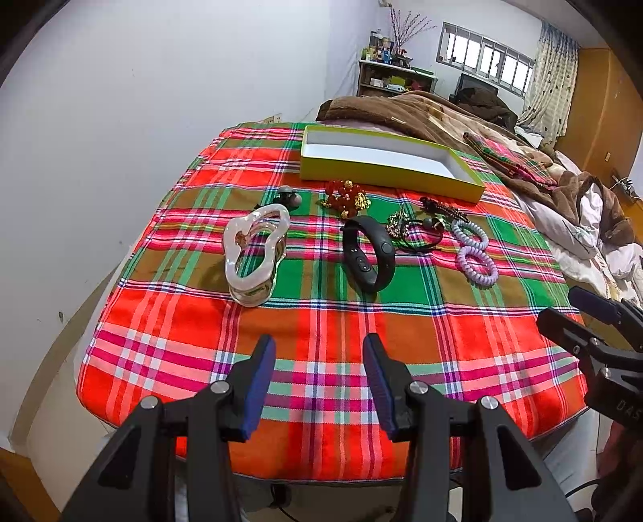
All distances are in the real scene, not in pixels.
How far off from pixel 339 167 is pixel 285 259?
150mm

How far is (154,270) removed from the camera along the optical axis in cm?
19.9

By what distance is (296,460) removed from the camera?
0.381 feet

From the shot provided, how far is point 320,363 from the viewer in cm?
15.9

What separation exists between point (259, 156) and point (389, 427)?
0.386 meters

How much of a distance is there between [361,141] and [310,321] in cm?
35.5

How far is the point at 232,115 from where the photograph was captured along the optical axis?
3.041ft

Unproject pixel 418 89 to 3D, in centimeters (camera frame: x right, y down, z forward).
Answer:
(95.8, -176.5, 169.6)

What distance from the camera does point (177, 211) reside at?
25.3 centimetres

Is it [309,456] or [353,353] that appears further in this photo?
[353,353]

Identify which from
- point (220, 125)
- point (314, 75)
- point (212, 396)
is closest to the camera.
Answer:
point (212, 396)

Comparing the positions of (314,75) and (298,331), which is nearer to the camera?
(298,331)

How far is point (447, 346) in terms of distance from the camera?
170 millimetres

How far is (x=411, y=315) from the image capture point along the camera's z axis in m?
0.187

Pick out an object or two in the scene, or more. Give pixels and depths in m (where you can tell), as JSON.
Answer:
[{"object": "plaid-covered table", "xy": [322, 321], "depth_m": 0.179}, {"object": "empty yellow-green box", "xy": [386, 163]}, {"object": "grey bead", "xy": [287, 197], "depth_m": 0.256}, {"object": "black wristband", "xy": [370, 259]}]

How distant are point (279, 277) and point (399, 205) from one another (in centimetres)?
18.1

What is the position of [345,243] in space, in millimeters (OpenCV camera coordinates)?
(25, -29, 219)

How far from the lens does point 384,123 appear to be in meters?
0.526
